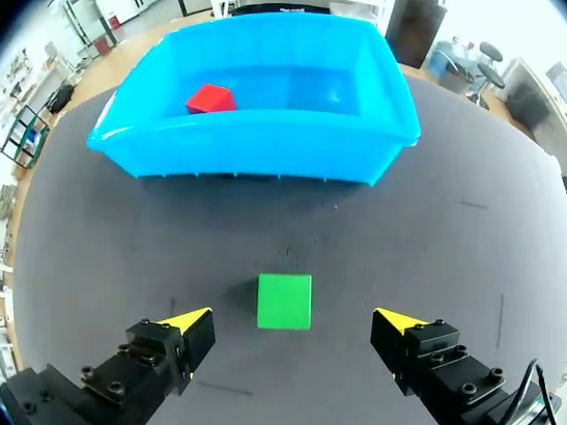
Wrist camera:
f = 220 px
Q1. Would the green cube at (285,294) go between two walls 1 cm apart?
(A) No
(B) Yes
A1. (A)

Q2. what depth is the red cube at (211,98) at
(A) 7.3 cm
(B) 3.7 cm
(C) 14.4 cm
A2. (C)

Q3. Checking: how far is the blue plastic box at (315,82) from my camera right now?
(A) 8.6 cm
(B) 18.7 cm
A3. (B)

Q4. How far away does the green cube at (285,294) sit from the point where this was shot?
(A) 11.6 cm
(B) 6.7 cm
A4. (A)

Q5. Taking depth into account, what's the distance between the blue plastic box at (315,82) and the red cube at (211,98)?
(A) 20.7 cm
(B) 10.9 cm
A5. (B)

